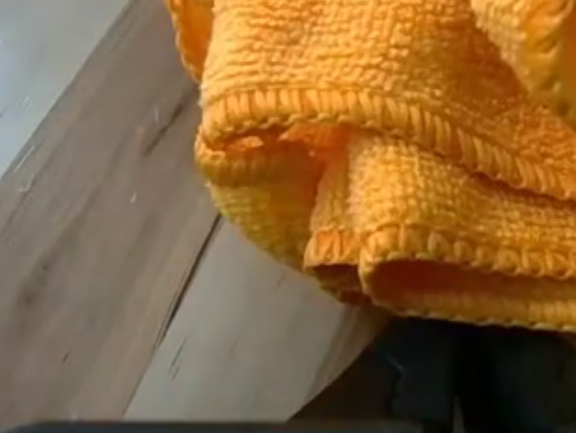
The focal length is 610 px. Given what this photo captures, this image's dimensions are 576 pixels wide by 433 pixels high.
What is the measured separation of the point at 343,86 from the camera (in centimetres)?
7.3

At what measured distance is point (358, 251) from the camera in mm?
77

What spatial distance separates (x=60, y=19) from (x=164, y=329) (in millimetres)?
77

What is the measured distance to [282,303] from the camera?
114 millimetres

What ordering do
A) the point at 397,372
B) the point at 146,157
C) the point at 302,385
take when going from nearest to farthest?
the point at 397,372 → the point at 302,385 → the point at 146,157

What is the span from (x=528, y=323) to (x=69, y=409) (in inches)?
3.10

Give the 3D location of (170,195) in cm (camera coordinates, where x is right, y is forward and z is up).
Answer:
(-2.2, 12.6, 0.4)

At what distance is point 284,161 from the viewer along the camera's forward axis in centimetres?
8.5

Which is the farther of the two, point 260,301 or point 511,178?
point 260,301

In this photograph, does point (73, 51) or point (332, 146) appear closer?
point (332, 146)

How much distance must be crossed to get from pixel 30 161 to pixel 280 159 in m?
0.069

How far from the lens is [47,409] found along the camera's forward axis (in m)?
0.113

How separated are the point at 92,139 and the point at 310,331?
6.1 cm

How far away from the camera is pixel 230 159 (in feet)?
0.277

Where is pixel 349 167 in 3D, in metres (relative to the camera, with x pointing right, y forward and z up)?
(0.008, 0.080, 0.007)

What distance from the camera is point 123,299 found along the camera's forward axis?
119 millimetres

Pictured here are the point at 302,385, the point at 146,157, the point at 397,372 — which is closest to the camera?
the point at 397,372

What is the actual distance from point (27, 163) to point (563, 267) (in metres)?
0.107

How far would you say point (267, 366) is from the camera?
0.362 ft

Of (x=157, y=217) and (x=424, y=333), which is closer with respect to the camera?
(x=424, y=333)

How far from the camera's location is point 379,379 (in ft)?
0.217

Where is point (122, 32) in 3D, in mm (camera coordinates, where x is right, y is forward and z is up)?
(-36, 143, 41)

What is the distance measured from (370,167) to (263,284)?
48 millimetres
